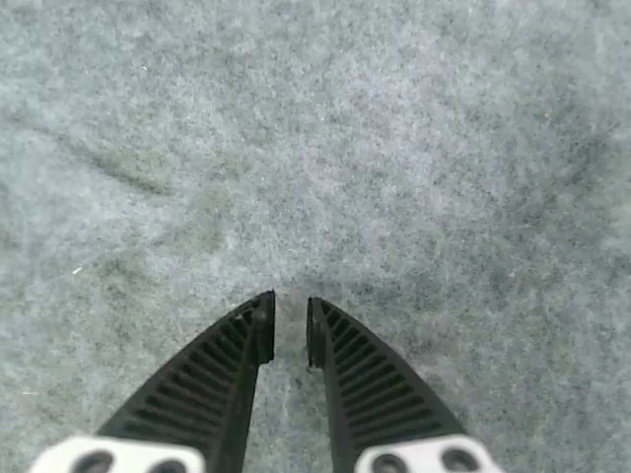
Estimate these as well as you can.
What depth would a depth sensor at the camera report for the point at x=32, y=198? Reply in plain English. Measured from the camera, the point at x=32, y=198 is 14.1 cm away.
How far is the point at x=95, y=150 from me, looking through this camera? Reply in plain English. As far as I can tell, the point at x=95, y=150 is 14.3 cm from the camera.
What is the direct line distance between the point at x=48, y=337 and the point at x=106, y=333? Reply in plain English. Taking depth into account, the point at x=48, y=337 and the point at x=106, y=333 are 1.8 cm apart.
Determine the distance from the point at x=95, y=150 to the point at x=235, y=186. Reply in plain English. The segment joining the point at x=95, y=150 and the point at x=235, y=186 has a length of 4.6 cm.
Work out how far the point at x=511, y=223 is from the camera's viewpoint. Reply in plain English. As far as I can tell, the point at x=511, y=223 is 14.4 cm from the camera.
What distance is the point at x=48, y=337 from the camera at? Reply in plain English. The distance between the lens and the point at x=48, y=337 is 13.7 cm.
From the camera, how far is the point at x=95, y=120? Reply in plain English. From where the picture was taken, the point at x=95, y=120 is about 14.4 cm away.
